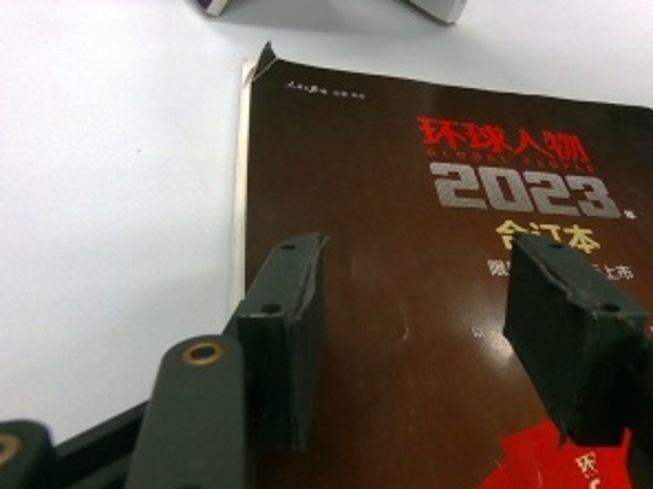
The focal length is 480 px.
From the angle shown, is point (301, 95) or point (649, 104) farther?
point (649, 104)

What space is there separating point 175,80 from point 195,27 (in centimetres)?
4.3

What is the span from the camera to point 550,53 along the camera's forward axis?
267mm

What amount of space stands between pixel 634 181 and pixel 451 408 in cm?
14.5

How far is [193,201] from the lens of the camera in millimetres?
158

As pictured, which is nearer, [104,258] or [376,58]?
[104,258]

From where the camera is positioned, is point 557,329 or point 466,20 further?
point 466,20

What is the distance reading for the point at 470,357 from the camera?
13.1cm

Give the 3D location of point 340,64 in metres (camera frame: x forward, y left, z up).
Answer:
(0.222, -0.007, 0.084)

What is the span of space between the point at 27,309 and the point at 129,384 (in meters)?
0.034

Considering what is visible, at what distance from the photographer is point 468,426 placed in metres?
0.119

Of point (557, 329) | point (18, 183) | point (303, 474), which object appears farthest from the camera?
point (18, 183)

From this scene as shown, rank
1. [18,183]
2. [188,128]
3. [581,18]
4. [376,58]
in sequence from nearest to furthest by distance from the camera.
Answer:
[18,183] → [188,128] → [376,58] → [581,18]

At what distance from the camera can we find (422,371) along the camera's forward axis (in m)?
0.127

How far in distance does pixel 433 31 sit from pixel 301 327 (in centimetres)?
23.4

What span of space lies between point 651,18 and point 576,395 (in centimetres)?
39.6

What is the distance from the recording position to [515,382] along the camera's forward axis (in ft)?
0.420

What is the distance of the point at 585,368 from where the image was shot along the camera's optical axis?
0.068 m

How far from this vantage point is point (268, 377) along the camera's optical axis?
2.90 inches

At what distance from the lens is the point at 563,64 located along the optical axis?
0.856 ft

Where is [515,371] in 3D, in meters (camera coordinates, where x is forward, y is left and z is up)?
(0.130, -0.053, -0.036)

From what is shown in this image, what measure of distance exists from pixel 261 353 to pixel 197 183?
0.335ft

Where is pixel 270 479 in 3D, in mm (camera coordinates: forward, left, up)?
(107, 12, -51)
